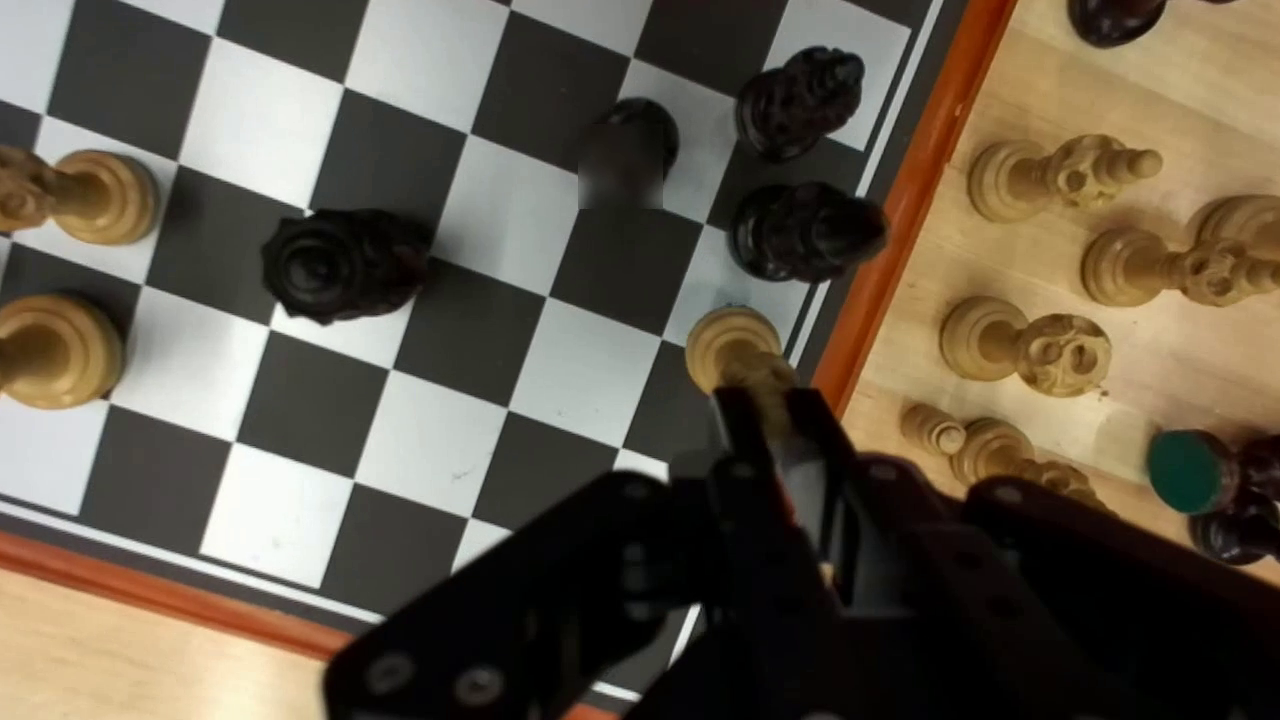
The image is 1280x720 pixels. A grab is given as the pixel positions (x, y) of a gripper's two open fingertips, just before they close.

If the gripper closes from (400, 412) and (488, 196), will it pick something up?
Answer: No

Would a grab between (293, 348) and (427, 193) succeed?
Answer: Yes

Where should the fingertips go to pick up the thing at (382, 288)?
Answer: [[341, 172], [367, 354]]

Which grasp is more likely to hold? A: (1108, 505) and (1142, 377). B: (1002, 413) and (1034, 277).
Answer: B

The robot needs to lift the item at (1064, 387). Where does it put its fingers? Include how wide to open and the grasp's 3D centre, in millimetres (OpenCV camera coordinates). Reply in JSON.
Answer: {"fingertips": [[996, 413], [1040, 276]], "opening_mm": 47, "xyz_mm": [125, -5, 243]}

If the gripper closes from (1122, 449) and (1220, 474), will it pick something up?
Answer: Yes

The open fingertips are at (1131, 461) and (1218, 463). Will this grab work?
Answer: Yes

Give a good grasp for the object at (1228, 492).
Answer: [[1159, 373], [1180, 546]]

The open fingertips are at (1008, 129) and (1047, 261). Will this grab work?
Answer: No

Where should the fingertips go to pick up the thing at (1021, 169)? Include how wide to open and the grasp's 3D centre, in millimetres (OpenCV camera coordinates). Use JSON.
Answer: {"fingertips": [[1046, 110], [1092, 240]], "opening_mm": 42, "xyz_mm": [130, -56, 223]}

